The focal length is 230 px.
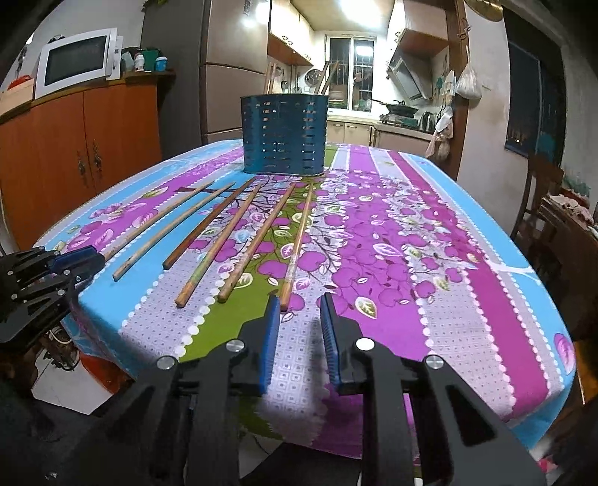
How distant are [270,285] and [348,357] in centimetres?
9.9

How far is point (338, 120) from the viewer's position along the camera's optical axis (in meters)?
2.831

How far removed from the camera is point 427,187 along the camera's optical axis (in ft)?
1.236

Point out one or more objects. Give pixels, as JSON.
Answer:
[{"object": "wooden chair", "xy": [543, 174]}, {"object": "microwave", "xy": [77, 62]}]

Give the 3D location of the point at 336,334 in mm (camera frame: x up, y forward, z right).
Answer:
(-33, 83, 14)

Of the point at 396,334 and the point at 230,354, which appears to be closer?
the point at 230,354

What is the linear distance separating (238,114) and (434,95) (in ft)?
5.961

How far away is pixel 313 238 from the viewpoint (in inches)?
8.44

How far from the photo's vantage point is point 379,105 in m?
2.936

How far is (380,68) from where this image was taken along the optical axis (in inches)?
101.24

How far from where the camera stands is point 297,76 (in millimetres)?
2866

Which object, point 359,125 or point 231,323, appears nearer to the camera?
point 231,323

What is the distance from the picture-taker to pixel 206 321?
13.2 cm

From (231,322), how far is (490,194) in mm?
1835

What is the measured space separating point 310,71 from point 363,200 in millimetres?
3651

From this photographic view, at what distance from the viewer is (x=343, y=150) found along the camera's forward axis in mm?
609

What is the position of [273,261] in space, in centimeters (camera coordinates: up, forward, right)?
(-1.2, 18.4, -2.2)

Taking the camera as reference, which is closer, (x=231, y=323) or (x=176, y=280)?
(x=231, y=323)
